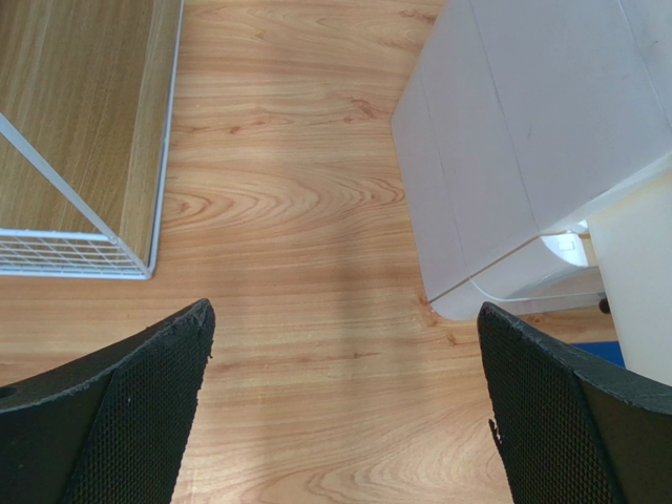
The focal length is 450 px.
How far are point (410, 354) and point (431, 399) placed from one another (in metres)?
0.035

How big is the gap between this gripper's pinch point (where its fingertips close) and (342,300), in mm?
193

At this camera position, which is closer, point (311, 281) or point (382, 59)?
point (311, 281)

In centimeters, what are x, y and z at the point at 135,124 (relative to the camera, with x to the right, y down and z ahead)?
(-15.2, -9.7, 34.7)

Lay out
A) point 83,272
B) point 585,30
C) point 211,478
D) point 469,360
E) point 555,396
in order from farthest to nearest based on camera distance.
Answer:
point 469,360 → point 83,272 → point 211,478 → point 585,30 → point 555,396

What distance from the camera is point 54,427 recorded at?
0.069 meters

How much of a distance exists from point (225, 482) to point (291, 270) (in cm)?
14.9

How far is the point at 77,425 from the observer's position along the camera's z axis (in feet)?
0.248

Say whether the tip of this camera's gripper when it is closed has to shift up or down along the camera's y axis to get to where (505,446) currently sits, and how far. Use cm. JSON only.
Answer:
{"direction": "down", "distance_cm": 3.3}

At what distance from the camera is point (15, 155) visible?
0.326m

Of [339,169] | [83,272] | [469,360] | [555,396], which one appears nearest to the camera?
[555,396]

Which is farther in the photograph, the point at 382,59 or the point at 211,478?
the point at 382,59

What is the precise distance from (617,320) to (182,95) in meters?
0.347

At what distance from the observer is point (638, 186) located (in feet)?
0.535

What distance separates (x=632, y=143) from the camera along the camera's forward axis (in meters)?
0.153

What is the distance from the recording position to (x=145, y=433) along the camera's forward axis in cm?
10.0

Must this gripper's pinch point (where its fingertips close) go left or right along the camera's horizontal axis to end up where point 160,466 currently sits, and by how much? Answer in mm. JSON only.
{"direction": "left", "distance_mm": 45}

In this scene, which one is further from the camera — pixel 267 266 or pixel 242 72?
pixel 242 72

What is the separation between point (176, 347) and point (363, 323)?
229 mm

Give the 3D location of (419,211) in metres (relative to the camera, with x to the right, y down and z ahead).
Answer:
(0.065, -0.031, 0.350)

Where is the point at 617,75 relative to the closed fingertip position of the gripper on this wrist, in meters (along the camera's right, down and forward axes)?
(0.097, -0.082, 0.007)

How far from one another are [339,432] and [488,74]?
0.244m

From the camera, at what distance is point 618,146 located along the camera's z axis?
15.9 centimetres

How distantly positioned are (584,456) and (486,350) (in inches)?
2.27

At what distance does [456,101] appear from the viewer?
0.277 m

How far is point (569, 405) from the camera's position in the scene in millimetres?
86

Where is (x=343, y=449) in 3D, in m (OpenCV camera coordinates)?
(0.006, 0.135, 0.308)
